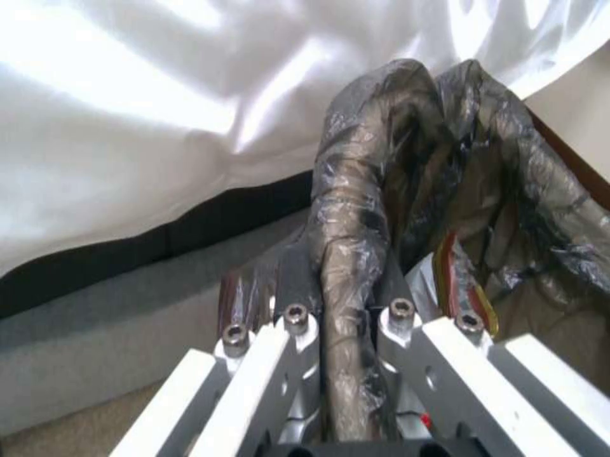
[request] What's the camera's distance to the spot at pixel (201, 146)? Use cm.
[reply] 23.2 cm
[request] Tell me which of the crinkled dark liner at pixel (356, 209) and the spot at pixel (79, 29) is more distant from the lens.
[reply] the spot at pixel (79, 29)
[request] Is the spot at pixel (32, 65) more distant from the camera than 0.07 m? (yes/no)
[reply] yes
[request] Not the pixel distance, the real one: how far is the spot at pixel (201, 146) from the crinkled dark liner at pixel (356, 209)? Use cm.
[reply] 14.9 cm
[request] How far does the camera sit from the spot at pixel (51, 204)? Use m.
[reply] 0.204 m
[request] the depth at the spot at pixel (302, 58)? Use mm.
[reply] 238 mm
